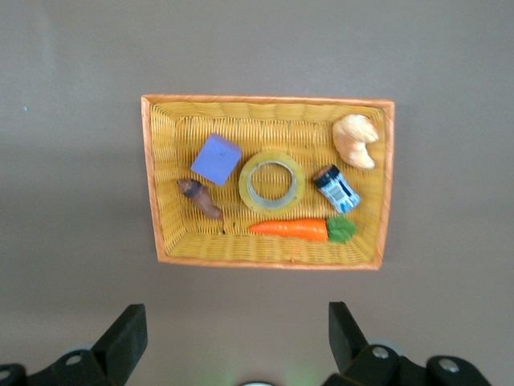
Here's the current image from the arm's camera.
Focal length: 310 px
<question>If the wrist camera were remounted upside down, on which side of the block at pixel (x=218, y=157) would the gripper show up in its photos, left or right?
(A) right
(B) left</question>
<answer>B</answer>
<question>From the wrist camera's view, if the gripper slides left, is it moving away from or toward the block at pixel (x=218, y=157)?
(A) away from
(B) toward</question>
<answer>B</answer>
